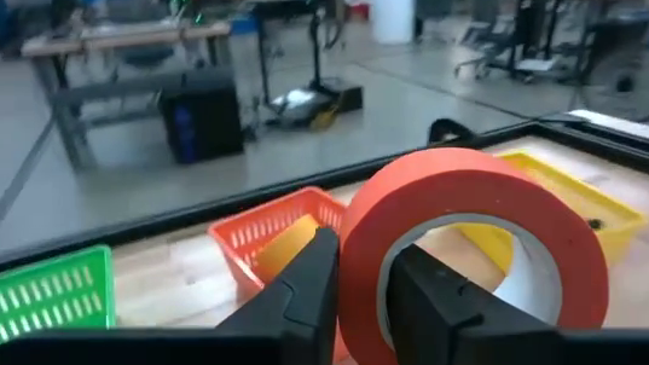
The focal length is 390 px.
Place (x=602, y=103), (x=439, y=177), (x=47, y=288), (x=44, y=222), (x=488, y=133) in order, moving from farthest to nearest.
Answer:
(x=602, y=103), (x=44, y=222), (x=488, y=133), (x=47, y=288), (x=439, y=177)

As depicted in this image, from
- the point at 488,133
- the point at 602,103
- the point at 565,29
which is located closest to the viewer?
the point at 488,133

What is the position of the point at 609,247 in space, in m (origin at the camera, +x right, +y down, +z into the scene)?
(0.236, 0.053, 0.321)

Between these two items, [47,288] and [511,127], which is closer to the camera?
[47,288]

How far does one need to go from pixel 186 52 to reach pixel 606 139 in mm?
2980

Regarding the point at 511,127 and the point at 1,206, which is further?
the point at 1,206

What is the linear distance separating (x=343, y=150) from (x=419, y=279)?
2696 millimetres

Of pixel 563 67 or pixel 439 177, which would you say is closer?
pixel 439 177

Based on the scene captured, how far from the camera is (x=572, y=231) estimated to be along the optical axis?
8.6cm

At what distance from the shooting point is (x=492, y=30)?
434.4 centimetres

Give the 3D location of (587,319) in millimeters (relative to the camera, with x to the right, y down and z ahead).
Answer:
(61, 32, 90)

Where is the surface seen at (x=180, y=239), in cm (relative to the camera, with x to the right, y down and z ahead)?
(-15.5, 6.2, 42.0)

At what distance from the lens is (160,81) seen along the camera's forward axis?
2602 mm

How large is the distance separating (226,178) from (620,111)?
9.422 feet

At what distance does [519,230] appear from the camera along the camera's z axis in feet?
0.29

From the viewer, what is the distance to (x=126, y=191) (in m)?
2.39

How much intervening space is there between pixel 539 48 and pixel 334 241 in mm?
4884

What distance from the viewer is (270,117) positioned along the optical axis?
336.3cm

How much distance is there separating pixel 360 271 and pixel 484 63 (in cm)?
491.3

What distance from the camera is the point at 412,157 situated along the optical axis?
0.10 metres

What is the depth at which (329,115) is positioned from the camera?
3.34 meters

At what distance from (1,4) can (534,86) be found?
545.4 centimetres

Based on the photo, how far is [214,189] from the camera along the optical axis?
2370mm
